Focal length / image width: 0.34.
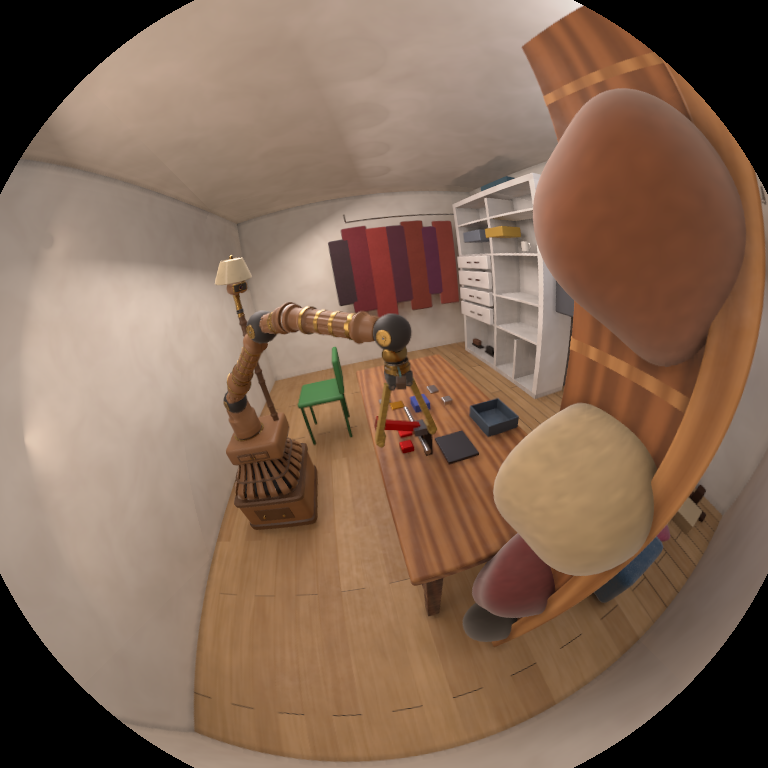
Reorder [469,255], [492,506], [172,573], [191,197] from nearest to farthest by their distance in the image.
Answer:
[492,506] → [172,573] → [191,197] → [469,255]

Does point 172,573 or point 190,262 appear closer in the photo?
point 172,573

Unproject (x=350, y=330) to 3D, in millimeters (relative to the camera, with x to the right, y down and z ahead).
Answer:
(-85, -135, 638)

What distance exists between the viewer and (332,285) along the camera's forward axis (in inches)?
143.22

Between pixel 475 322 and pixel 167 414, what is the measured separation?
401.3cm

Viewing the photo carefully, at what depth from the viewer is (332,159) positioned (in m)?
1.730

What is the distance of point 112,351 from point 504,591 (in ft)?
6.424

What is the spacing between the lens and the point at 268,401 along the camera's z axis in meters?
1.464

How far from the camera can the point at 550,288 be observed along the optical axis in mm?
1984

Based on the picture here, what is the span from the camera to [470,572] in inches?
43.94

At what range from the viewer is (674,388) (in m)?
0.157

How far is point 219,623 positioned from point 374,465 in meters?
1.706

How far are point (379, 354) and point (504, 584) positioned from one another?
3.948m

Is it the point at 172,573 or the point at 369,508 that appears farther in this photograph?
the point at 369,508

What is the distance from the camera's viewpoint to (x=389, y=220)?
132.20 inches

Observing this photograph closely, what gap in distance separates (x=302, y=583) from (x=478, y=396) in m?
1.503

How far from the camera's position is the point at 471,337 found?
3909 mm

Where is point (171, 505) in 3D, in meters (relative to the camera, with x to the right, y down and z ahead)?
(-1.327, 0.759, 1.097)

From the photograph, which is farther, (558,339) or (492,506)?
(558,339)

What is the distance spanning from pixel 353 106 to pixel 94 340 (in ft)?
6.606

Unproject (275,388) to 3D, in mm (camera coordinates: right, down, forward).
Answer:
(-1694, 70, 3790)

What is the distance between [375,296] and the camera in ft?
11.567

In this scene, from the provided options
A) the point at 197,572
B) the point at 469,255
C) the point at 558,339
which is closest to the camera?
the point at 197,572
